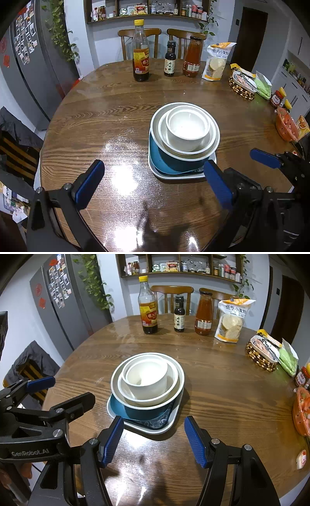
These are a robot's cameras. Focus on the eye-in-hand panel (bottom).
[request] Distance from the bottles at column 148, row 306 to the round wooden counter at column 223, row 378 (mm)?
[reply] ~337 mm
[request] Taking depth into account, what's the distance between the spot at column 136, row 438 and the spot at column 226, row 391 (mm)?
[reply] ~238 mm
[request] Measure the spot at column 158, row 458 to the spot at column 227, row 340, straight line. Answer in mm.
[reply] ~457 mm
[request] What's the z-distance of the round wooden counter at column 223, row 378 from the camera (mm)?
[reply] ~285 mm
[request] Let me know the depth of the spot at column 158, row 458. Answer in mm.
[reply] ~188 mm
